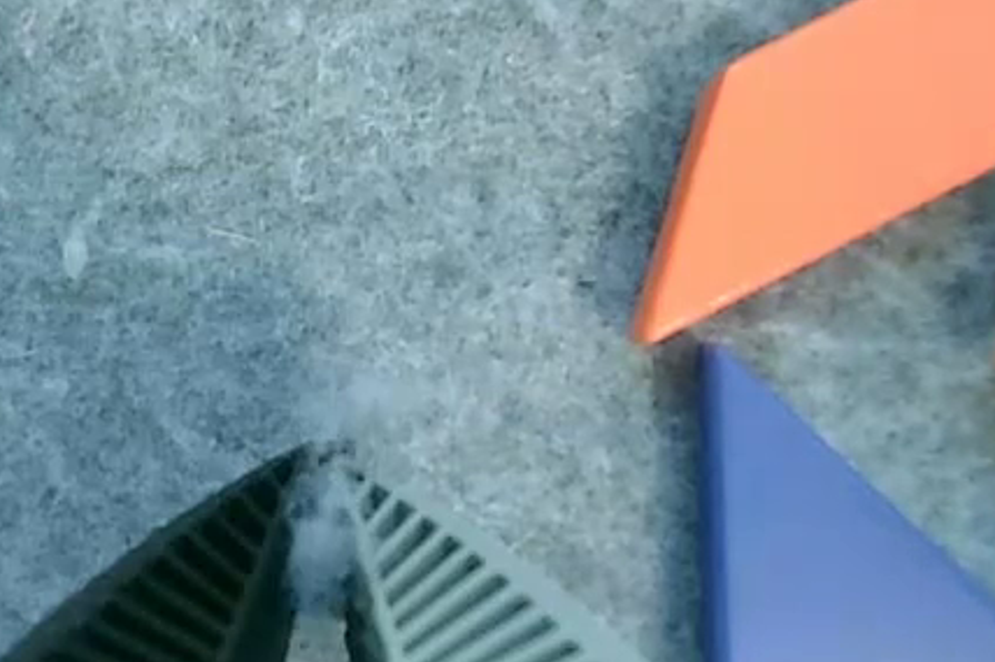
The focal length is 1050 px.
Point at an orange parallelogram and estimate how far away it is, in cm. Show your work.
Position in the image: (896, 98)
Edges: (813, 22), (911, 209)
Apparent size = sqrt((911 - 813)^2 + (209 - 22)^2) = 211 px
Physical size: about 2.4 cm
Depth = focal length * physical size / apparent size = 1050 * 2.4 / 211 = 11.9 cm
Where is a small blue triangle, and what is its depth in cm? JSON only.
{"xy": [854, 644], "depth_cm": 11.7}
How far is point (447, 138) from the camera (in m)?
0.13
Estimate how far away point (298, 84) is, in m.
0.14
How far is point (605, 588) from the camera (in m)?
0.13
